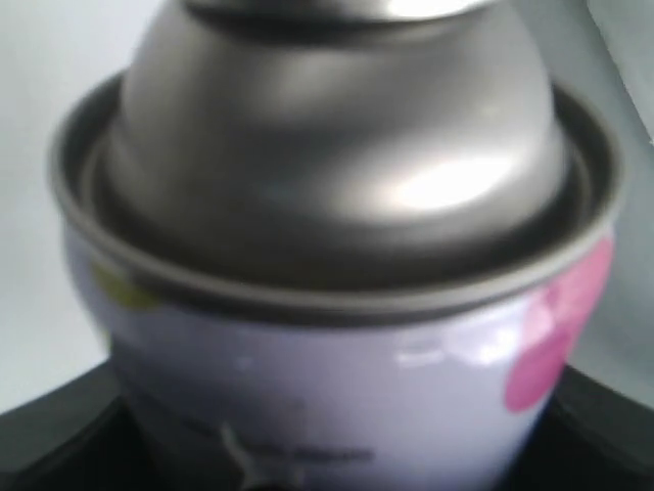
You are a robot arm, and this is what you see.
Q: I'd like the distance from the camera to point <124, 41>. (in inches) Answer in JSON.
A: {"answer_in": 8.5}
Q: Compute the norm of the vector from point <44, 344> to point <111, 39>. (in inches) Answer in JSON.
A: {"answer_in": 5.0}
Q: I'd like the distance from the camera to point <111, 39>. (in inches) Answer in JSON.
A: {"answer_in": 8.4}
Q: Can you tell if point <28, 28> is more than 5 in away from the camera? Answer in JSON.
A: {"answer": true}
